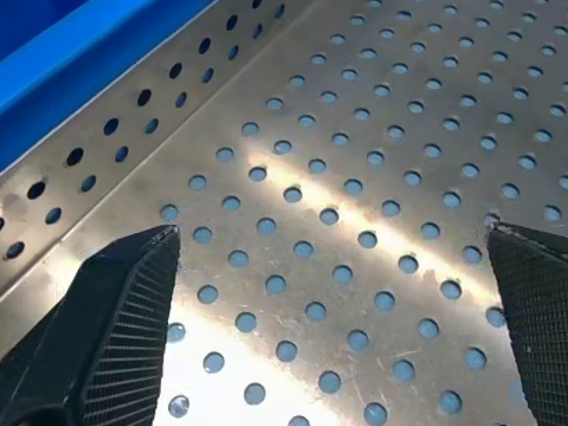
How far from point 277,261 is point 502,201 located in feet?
0.29

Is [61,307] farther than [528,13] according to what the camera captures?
No

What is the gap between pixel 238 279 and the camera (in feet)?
0.61

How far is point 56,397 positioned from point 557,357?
0.07 metres

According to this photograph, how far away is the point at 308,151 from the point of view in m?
0.21

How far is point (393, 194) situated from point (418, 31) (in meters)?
0.09

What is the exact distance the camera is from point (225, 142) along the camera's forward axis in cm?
21.4

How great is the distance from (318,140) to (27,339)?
0.16 m

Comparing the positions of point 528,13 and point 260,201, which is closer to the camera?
point 260,201

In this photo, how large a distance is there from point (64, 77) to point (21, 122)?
1.9 cm

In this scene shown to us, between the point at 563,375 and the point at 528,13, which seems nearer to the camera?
the point at 563,375

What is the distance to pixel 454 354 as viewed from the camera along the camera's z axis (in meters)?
0.18

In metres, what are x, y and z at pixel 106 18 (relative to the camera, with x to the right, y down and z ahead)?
(-0.054, -0.059, 0.160)

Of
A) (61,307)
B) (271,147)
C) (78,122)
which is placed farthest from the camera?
(271,147)

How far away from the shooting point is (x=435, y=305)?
7.25 inches

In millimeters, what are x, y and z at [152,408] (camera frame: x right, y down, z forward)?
(-20, 30, 86)

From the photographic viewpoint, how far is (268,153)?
0.697 ft

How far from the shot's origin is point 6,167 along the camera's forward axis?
0.16 metres

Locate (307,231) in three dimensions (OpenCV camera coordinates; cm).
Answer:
(0.8, 0.6, 19.6)

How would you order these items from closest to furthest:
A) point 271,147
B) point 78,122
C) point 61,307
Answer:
point 61,307 < point 78,122 < point 271,147

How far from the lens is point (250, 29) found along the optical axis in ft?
0.73

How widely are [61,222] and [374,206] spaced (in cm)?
11.1

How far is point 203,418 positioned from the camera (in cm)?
16.5
